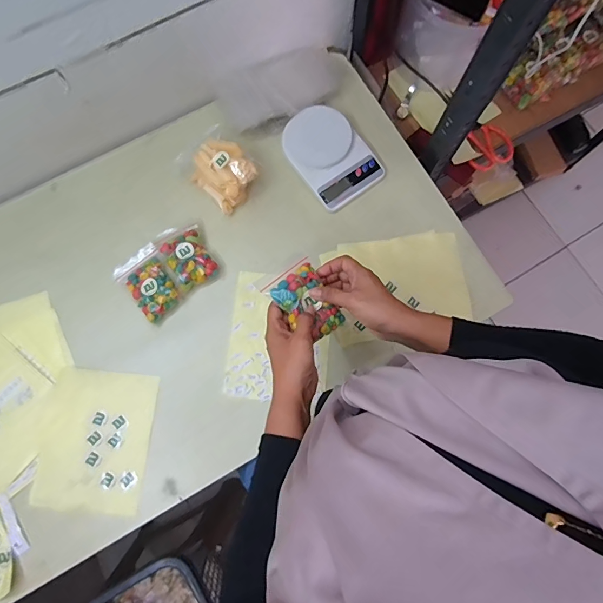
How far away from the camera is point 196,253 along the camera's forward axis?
2.223ft

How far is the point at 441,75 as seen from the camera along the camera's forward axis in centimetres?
81.0

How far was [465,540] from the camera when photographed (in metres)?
0.21

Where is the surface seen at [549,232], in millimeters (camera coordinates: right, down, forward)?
(904, -251, 1468)

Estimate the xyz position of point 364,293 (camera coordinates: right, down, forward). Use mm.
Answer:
(77, -10, 495)

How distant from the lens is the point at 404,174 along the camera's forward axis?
0.73 meters

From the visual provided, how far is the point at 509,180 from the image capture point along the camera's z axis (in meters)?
1.39

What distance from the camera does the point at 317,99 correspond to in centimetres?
73.1

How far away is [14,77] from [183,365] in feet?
1.53

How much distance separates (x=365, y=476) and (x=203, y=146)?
23.91 inches

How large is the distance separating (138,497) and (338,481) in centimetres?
48.7

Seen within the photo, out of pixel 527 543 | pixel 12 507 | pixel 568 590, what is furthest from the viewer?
pixel 12 507

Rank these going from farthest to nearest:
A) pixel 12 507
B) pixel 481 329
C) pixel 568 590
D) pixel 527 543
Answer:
pixel 12 507 → pixel 481 329 → pixel 527 543 → pixel 568 590

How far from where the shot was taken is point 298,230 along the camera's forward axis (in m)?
0.71

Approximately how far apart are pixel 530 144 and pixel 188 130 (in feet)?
3.79

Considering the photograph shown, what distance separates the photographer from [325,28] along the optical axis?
2.460ft

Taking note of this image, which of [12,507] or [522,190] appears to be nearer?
[12,507]

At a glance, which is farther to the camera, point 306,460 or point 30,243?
point 30,243

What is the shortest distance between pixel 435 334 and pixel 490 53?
359 millimetres

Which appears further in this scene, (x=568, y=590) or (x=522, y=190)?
(x=522, y=190)

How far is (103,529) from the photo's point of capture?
0.62 meters

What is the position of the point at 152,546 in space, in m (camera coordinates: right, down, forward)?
(-0.447, 0.737, 1.223)

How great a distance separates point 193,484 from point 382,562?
0.49m
